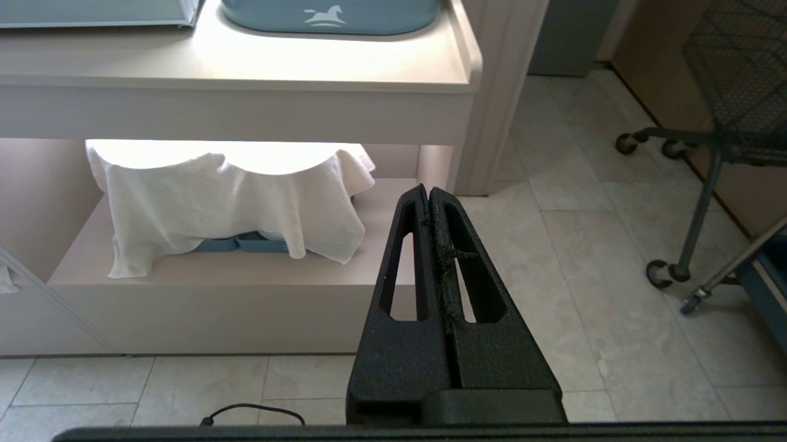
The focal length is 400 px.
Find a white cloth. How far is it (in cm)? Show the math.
Position in the image: (195, 191)
Edge pixels: (110, 209), (353, 209)
Size in the image = 353 - 110 = 243 px
True size ~ 47.2 cm
Depth = focal length * true size / size in the image = 400 * 47.2 / 243 = 77.7 cm
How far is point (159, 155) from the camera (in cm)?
75.2
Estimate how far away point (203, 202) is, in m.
0.787
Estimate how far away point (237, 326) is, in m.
0.997
